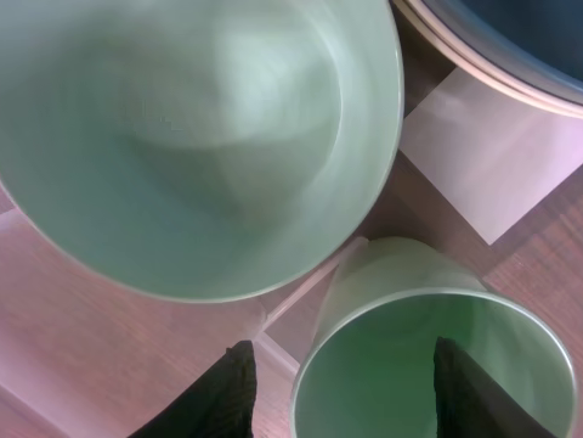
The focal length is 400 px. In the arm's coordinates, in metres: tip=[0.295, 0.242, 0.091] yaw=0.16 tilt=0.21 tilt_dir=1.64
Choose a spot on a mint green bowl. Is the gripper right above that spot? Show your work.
Mint green bowl: pixel (186, 119)
Spot straight below the gripper: (332, 246)
Error right in the image ≈ -0.057 m
Error up in the image ≈ 0.058 m
Image right, in the arm's axes = (cos(yaw), sin(yaw)) = (cos(0.16), sin(0.16)) = (0.987, 0.159)
Image up, in the arm's axes = (-sin(yaw), cos(yaw)) = (-0.159, 0.987)
Move = error right * image right + error up * image up = -0.057 * (0.987, 0.159) + 0.058 * (-0.159, 0.987) = (-0.065, 0.048) m
Goal = tip + move = (0.295, 0.242) + (-0.065, 0.048) = (0.230, 0.290) m
Length of the move = sqrt((-0.065)^2 + 0.048^2) = 0.081 m
Lined up (within 0.02 m)? 0.081 >= 0.02, so no
